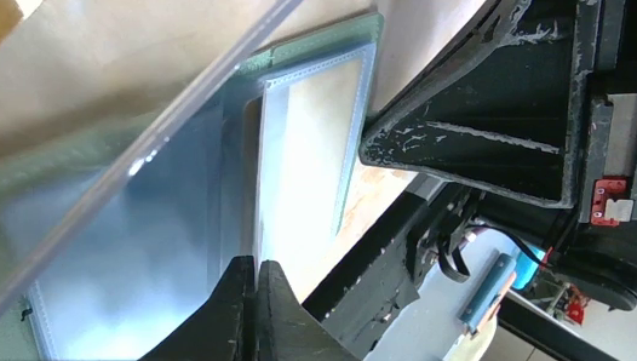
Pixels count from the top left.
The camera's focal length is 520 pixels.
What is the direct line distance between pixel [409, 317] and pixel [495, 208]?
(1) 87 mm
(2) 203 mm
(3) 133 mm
(3) 133 mm
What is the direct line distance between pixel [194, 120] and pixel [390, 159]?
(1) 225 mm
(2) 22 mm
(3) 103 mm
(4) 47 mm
(3) 103 mm
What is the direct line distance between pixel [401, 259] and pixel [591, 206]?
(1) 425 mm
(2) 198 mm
(2) 198 mm
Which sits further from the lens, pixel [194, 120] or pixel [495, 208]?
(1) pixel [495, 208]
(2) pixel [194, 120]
(1) pixel [495, 208]
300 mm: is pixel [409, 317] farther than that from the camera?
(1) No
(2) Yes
(2) Yes
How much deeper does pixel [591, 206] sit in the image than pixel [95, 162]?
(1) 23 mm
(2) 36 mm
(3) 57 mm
(3) 57 mm
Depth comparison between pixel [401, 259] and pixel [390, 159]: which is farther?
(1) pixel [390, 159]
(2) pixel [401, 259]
(2) pixel [401, 259]
